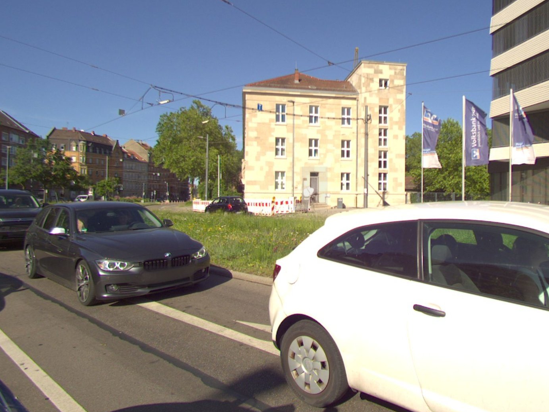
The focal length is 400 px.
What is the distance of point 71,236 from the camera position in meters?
6.31

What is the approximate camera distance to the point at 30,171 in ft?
226

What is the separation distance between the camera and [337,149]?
140 ft

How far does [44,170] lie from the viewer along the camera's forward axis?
2720 inches

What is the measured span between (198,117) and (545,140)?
54.2m

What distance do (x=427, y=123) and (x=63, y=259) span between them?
22367 mm

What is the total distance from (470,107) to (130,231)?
21566mm

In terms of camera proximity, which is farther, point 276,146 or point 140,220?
point 276,146

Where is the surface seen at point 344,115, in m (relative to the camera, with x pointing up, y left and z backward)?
(9.63, -7.72, -42.84)

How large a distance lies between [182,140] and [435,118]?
5272cm

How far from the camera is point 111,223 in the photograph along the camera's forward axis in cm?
801

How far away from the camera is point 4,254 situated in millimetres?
10996

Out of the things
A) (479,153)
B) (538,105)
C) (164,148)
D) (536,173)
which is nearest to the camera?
(479,153)

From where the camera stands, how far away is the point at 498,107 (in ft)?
106

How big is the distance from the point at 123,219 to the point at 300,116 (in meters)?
36.3

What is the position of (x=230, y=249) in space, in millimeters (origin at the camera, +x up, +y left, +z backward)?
(-1034, 1080, -10051)

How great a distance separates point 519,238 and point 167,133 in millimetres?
67138

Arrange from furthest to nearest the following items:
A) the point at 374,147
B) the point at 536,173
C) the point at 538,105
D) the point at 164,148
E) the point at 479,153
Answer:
the point at 164,148 → the point at 374,147 → the point at 536,173 → the point at 538,105 → the point at 479,153

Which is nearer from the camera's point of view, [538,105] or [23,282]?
[23,282]

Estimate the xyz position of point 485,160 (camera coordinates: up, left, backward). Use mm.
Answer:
(2511, -11969, -21496)

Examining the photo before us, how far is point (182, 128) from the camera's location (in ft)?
217

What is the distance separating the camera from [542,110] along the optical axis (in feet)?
97.2

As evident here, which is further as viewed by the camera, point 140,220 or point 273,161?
point 273,161
